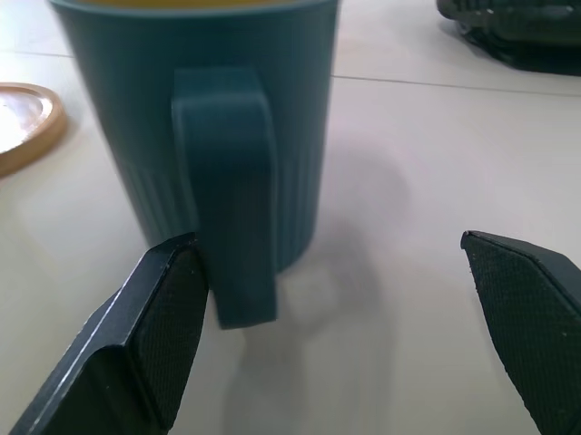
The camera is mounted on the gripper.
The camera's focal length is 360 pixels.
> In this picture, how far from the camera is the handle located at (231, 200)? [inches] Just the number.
2.8
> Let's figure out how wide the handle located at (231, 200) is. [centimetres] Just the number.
1.6
